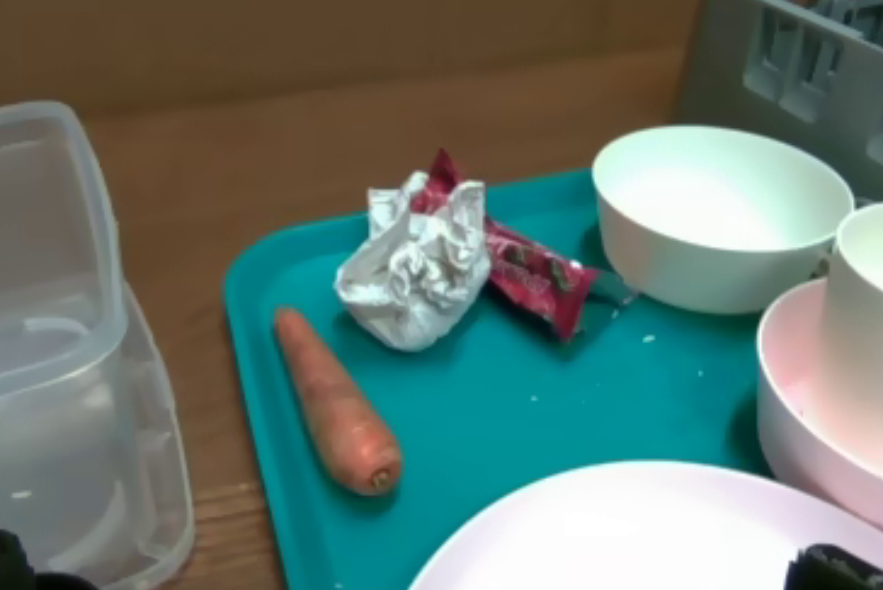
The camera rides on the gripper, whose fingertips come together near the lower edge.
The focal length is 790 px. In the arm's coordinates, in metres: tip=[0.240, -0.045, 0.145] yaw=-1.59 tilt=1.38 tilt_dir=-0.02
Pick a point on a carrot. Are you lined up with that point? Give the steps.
Carrot: at (352, 440)
Spot straight below the gripper: below the picture
Gap right in the picture ≈ -0.024 m
Gap up in the picture ≈ 0.144 m
Picture right, in the arm's axes = (cos(yaw), sin(yaw)) = (cos(-1.59), sin(-1.59)) = (-0.019, -1.000)
Picture up, in the arm's axes = (-sin(yaw), cos(yaw)) = (1.000, -0.019)
Move = gap right × picture right + gap up × picture up = -0.024 × (-0.019, -1.000) + 0.144 × (1.000, -0.019) = (0.144, 0.021) m
Goal = tip + move = (0.240, -0.045) + (0.144, 0.021) = (0.384, -0.024) m
Distance to move = √(0.144² + 0.021²) = 0.146 m
Lined up (within 0.02 m)? 0.146 ≥ 0.02, so no
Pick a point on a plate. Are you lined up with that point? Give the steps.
Plate: at (629, 549)
Spot straight below the gripper: below the picture
Gap right in the picture ≈ 0.072 m
Gap up in the picture ≈ 0.105 m
Picture right, in the arm's axes = (cos(yaw), sin(yaw)) = (cos(-1.59), sin(-1.59)) = (-0.019, -1.000)
Picture up, in the arm's axes = (-sin(yaw), cos(yaw)) = (1.000, -0.019)
Move = gap right × picture right + gap up × picture up = 0.072 × (-0.019, -1.000) + 0.105 × (1.000, -0.019) = (0.104, -0.074) m
Goal = tip + move = (0.240, -0.045) + (0.104, -0.074) = (0.344, -0.119) m
Distance to move = √(0.104² + (-0.074)²) = 0.128 m
Lined up (within 0.02 m)? 0.128 ≥ 0.02, so no
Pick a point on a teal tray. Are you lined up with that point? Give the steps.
Teal tray: at (510, 411)
Spot straight below the gripper: below the picture
Gap right in the picture ≈ 0.040 m
Gap up in the picture ≈ 0.180 m
Picture right, in the arm's axes = (cos(yaw), sin(yaw)) = (cos(-1.59), sin(-1.59)) = (-0.019, -1.000)
Picture up, in the arm's axes = (-sin(yaw), cos(yaw)) = (1.000, -0.019)
Move = gap right × picture right + gap up × picture up = 0.040 × (-0.019, -1.000) + 0.180 × (1.000, -0.019) = (0.179, -0.043) m
Goal = tip + move = (0.240, -0.045) + (0.179, -0.043) = (0.419, -0.088) m
Distance to move = √(0.179² + (-0.043)²) = 0.184 m
Lined up (within 0.02 m)? 0.184 ≥ 0.02, so no
